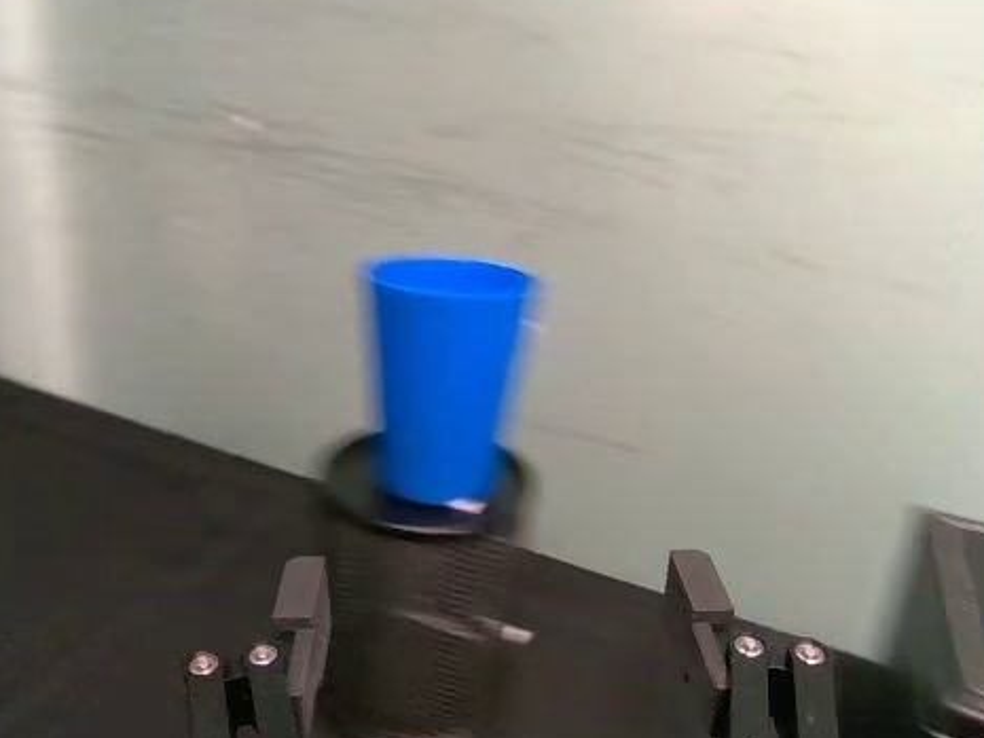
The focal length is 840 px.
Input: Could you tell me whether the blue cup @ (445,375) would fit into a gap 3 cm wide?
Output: No
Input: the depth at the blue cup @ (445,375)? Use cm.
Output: Estimated at 28.5 cm.
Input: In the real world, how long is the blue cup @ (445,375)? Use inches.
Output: It measures roughly 3.8 in.
